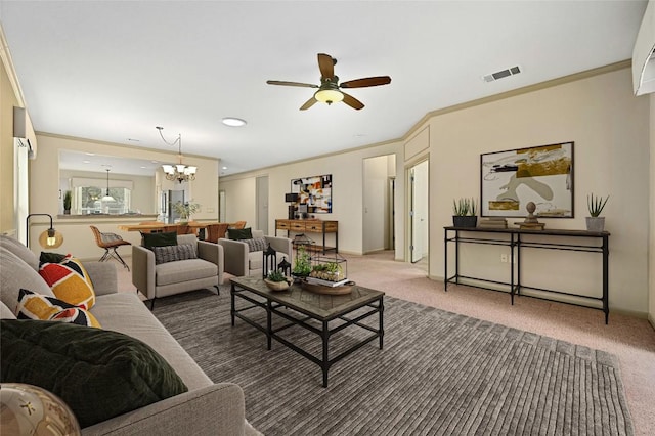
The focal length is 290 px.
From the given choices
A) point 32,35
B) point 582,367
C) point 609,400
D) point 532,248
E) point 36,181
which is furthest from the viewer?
point 36,181

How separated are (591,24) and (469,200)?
2116mm

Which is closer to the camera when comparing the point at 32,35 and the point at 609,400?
the point at 609,400

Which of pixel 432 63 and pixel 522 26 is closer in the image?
pixel 522 26

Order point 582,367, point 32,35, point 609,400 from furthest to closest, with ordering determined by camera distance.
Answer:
point 32,35 > point 582,367 > point 609,400

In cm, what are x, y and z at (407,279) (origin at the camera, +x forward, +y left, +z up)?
(443, -124, -96)

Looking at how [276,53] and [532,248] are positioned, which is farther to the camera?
[532,248]

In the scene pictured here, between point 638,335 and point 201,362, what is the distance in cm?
363

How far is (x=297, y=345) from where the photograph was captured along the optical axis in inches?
89.0

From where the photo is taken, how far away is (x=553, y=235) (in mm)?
3256

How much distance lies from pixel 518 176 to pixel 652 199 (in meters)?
1.14

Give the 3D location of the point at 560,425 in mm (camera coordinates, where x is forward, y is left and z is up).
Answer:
(1475, -1201, -1069)

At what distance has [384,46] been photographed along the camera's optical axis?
102 inches

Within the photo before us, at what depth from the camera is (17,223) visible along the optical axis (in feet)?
12.3

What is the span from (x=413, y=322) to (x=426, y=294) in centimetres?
103

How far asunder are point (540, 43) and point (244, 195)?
31.6 ft

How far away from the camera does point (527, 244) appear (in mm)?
3471

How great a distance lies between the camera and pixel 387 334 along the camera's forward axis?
2486mm

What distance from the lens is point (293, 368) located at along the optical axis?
196 cm

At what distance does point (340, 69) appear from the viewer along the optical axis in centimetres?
299

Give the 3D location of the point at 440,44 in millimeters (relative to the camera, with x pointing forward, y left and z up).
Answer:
(2559, -1013, 1553)

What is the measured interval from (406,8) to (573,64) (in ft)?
6.82

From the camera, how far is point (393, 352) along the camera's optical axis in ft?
7.13
